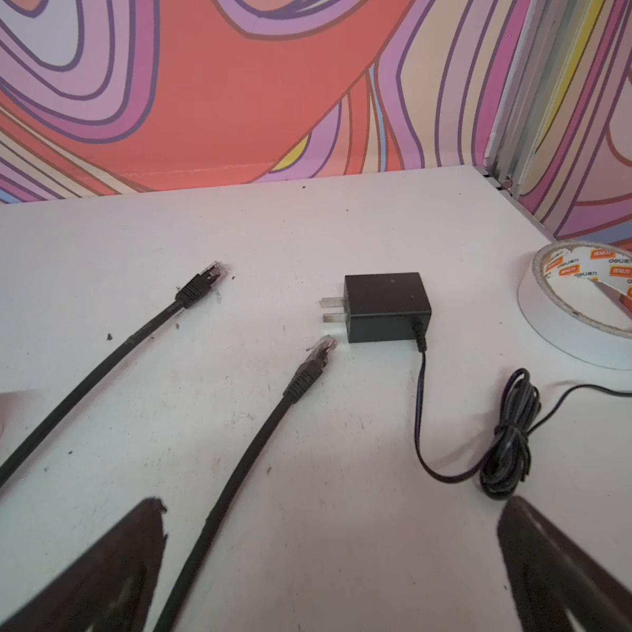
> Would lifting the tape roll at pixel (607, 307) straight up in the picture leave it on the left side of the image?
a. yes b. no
b. no
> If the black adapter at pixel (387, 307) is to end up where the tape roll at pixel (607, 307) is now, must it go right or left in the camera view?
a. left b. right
b. right
